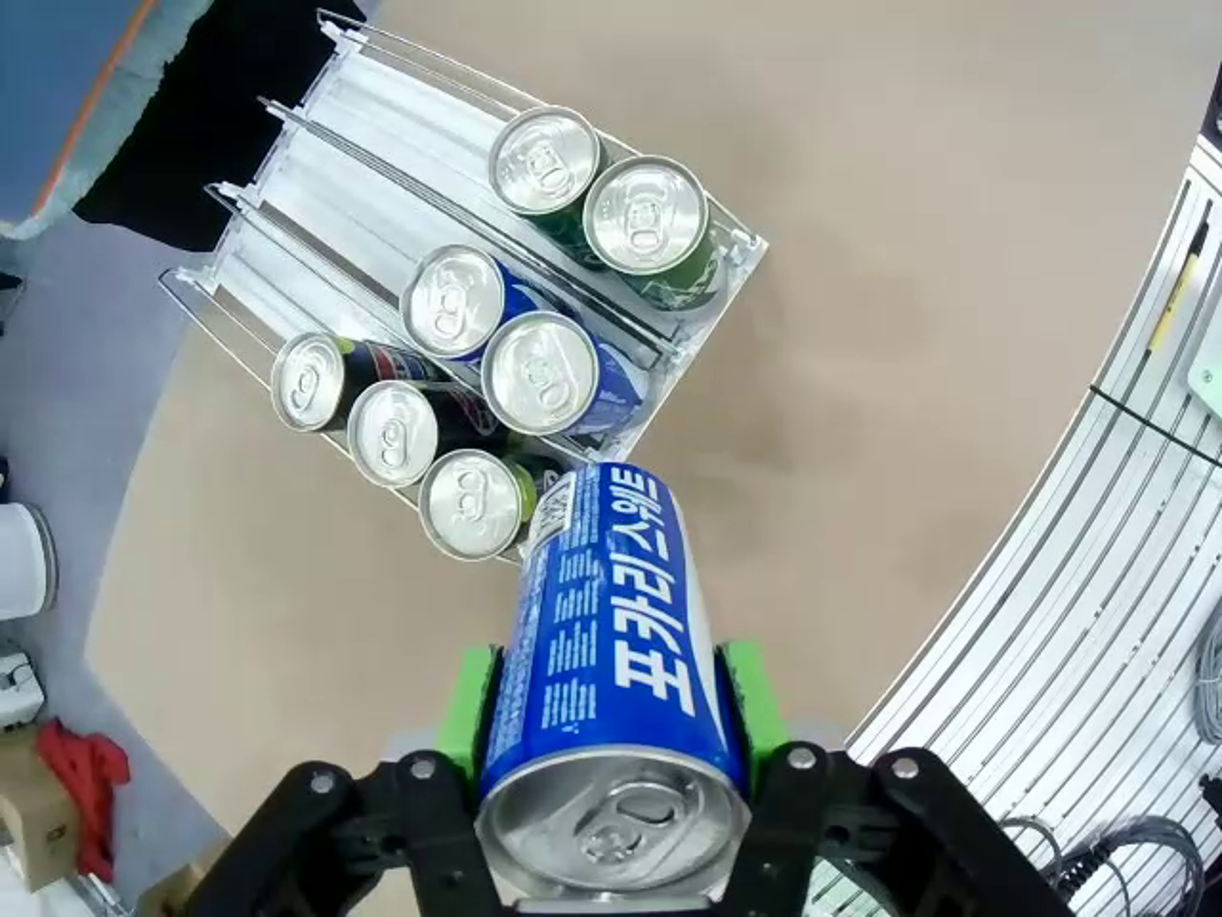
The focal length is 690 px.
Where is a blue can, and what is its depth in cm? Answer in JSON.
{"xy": [606, 591], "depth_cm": 14.1}
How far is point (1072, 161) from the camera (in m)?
0.347
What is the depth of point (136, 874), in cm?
179.0
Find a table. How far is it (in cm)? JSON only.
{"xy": [917, 228], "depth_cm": 37.6}
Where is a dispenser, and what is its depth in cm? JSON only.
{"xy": [365, 144], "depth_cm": 44.9}
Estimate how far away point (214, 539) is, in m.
0.506
